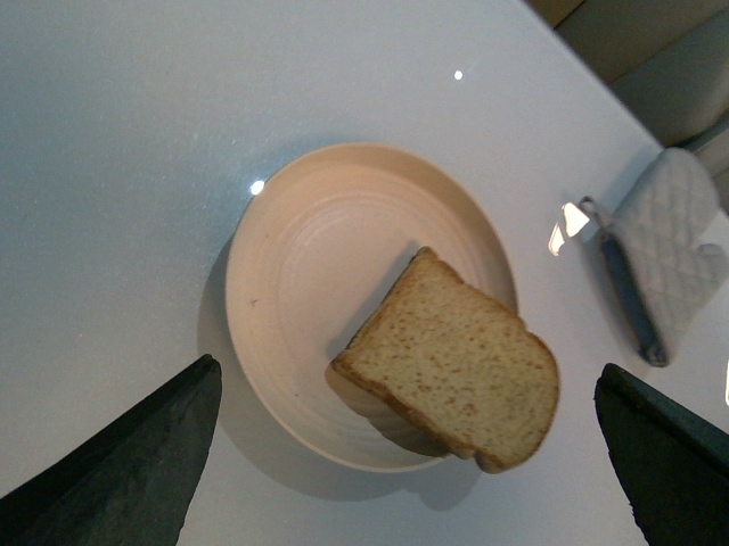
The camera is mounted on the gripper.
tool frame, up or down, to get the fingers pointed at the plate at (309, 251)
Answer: Down
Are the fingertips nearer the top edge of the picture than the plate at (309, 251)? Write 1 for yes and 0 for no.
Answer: 0
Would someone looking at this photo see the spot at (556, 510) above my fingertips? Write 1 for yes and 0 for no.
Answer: 0
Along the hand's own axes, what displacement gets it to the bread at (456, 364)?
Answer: Right: 2 in, then down: 5 in, then forward: 6 in
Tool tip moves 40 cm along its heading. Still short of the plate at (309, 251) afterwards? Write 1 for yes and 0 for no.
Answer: 0
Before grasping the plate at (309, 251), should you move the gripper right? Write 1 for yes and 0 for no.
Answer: 0
